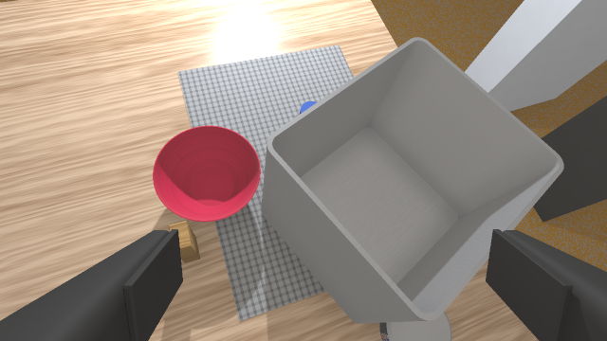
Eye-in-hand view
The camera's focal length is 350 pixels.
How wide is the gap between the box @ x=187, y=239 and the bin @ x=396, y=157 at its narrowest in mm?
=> 95 mm
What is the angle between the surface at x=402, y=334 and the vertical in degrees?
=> 90 degrees
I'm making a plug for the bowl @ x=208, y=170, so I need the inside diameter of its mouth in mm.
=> 133 mm
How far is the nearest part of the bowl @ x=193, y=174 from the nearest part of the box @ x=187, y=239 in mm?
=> 7 mm
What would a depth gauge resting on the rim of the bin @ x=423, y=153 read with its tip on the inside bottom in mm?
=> 196 mm
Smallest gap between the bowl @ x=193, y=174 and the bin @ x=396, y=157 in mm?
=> 9 mm
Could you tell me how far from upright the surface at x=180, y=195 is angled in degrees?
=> 42 degrees
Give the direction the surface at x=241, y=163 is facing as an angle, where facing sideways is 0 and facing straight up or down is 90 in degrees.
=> 39 degrees
